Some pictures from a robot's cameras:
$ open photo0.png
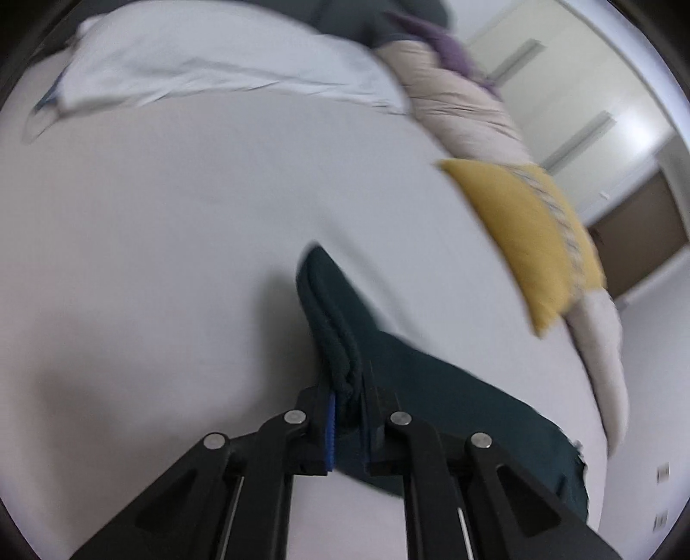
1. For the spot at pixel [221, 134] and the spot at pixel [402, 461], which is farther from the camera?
spot at pixel [221, 134]
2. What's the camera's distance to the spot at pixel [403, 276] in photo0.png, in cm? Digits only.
24.1
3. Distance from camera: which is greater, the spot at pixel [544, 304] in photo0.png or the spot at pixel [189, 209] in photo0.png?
spot at pixel [544, 304] in photo0.png
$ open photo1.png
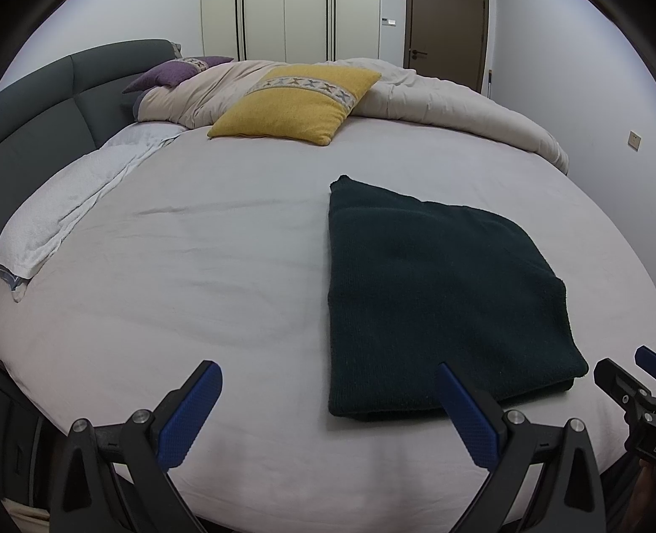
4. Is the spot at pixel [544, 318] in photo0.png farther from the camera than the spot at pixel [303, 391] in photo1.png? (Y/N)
Y
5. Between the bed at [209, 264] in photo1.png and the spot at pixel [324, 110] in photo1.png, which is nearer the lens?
bed at [209, 264] in photo1.png
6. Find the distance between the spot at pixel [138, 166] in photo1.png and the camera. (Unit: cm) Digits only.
61.0
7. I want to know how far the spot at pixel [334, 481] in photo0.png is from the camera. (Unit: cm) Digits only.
12.1
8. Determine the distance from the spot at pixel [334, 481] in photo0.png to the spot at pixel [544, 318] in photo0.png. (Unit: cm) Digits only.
47.4
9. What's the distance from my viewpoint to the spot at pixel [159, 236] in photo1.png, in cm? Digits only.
32.5
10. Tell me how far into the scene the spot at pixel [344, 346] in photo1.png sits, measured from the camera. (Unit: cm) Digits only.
18.1
